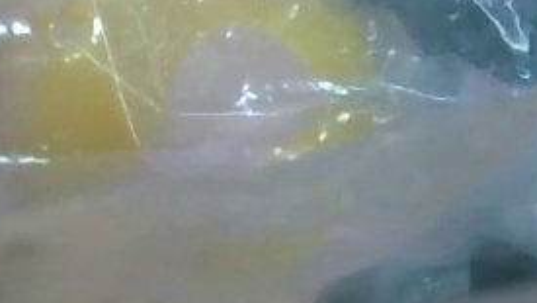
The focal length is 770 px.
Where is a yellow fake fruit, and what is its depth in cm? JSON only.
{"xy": [139, 10], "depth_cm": 16.9}
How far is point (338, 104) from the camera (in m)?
0.178
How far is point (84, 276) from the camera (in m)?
0.172
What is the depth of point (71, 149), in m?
0.169
